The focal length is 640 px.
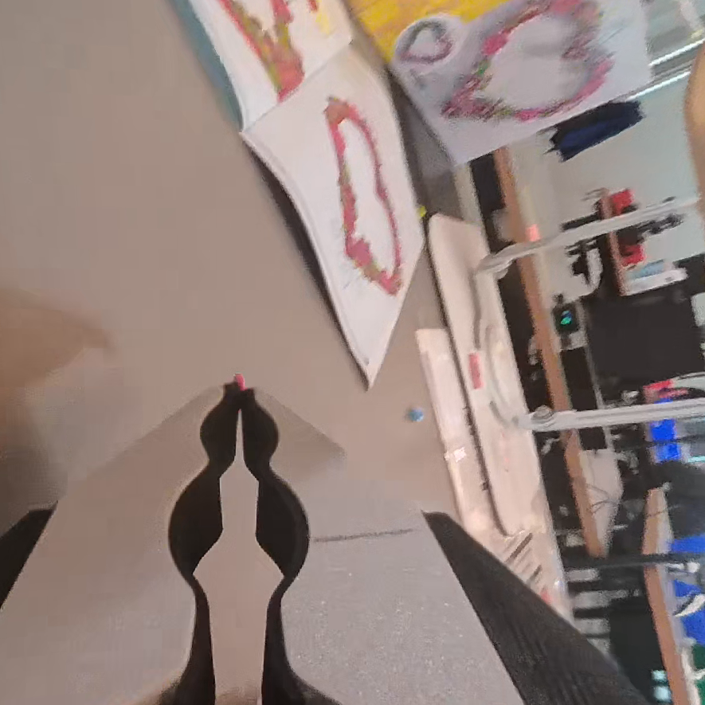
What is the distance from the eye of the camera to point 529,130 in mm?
557

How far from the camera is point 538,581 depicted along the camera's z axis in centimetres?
50.9

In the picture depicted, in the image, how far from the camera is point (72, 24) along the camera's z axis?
0.185m

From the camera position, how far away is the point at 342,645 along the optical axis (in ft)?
0.235
